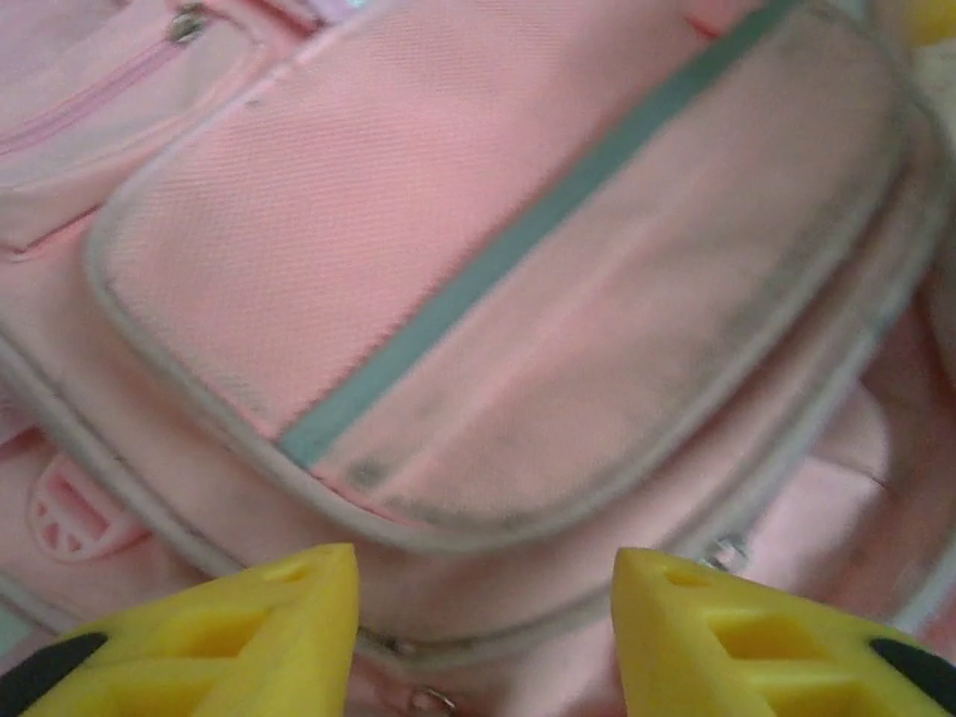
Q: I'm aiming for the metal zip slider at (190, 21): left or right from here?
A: left
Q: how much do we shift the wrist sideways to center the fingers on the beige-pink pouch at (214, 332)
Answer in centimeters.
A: left 6.2 centimetres
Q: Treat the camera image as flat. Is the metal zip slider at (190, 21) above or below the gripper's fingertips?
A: above
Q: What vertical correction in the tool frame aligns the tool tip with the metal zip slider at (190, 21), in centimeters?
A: up 8.7 centimetres
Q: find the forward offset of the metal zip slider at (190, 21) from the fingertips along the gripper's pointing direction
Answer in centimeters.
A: 15.0 centimetres
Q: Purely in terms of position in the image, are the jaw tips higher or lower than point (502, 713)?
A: higher
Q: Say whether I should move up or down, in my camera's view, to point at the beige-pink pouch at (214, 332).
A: up
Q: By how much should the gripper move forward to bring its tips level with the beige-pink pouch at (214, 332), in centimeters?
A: 5.5 centimetres
